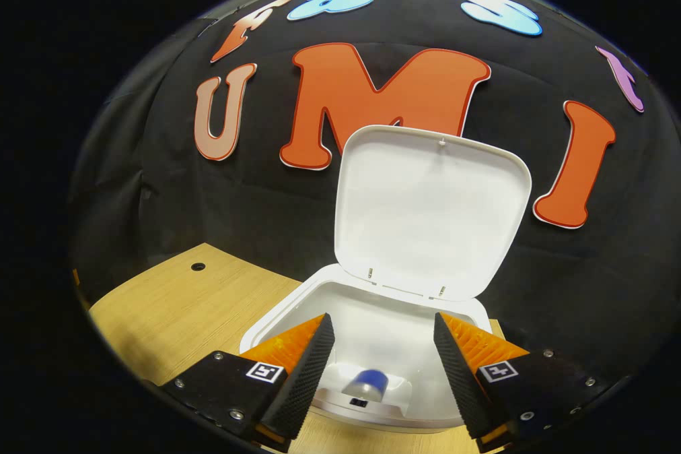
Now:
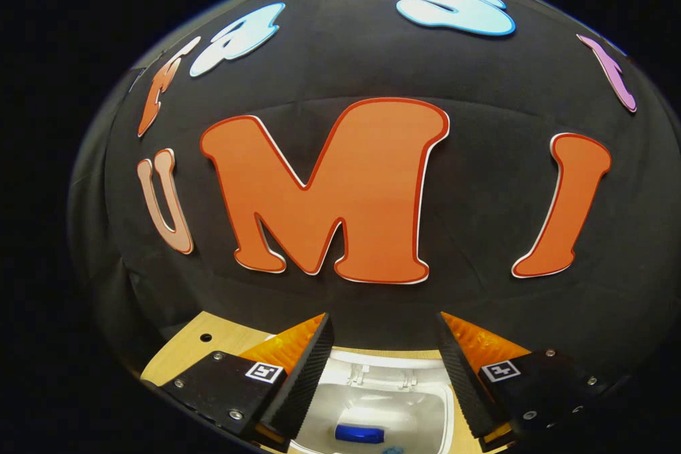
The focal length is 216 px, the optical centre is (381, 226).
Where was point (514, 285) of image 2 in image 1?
[532, 230]
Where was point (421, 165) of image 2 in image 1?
[469, 91]
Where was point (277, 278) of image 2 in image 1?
[313, 179]
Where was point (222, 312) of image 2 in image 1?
[227, 236]
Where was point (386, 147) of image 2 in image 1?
[446, 76]
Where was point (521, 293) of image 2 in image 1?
[538, 245]
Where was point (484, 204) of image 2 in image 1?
[513, 132]
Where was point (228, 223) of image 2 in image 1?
[289, 120]
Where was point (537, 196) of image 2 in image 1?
[553, 139]
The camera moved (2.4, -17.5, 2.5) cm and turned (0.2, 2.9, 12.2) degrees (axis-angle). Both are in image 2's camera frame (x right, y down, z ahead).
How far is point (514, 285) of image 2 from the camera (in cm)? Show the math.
Same point in image 1: (532, 230)
Lens distortion: too large to triangulate
Depth ≈ 32.8 cm
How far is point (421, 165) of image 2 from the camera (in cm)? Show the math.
Same point in image 1: (469, 91)
Lens distortion: too large to triangulate
Depth ≈ 22.8 cm
